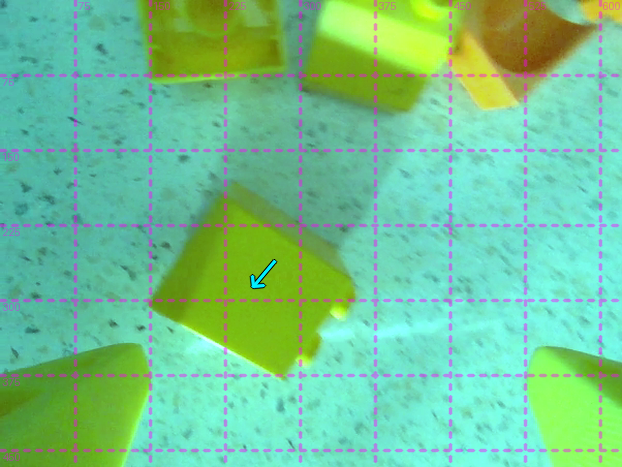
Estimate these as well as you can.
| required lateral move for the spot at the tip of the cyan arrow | left |
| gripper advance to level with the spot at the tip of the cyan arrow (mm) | 9 |
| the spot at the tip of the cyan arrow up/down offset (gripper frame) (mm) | 16 up |
